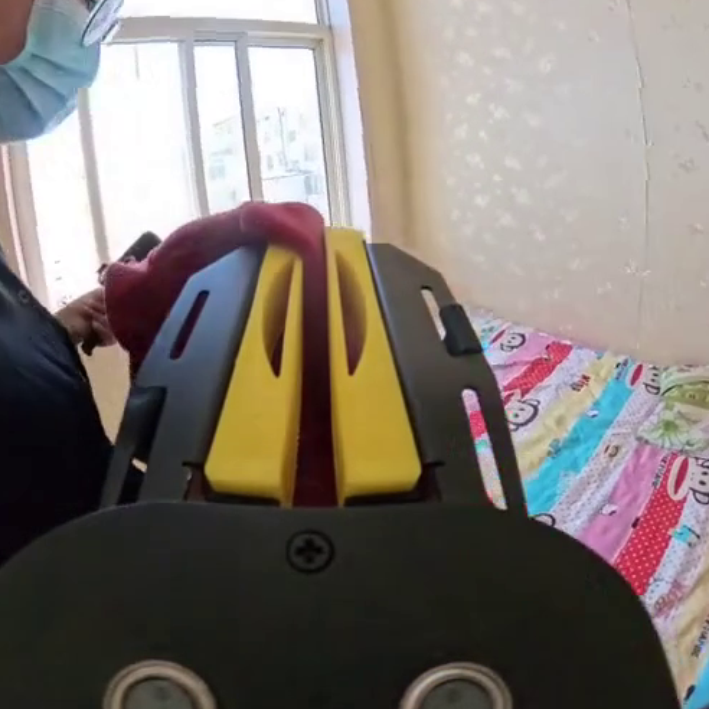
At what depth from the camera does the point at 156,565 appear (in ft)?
0.162

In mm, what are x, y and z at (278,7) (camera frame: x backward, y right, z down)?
(-1879, -441, -2168)

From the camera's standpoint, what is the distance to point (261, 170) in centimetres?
212.6

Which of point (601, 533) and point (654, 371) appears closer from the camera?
point (601, 533)

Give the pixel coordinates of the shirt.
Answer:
(193, 260)

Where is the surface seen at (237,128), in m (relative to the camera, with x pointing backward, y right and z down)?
(-1.962, -0.662, -1.256)

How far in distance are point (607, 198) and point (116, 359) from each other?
2.310 m

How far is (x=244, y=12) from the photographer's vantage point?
5.800 ft

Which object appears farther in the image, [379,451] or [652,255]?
[652,255]

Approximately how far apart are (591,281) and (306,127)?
186.6 cm

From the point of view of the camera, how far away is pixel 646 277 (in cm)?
146.6

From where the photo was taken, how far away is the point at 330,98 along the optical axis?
7.234 ft

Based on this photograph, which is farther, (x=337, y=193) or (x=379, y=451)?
(x=337, y=193)

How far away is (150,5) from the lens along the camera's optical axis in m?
1.438

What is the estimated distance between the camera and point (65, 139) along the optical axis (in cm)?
142.6

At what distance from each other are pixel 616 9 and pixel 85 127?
2.525 metres

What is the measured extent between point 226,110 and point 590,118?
1897 mm

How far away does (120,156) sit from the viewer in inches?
64.15
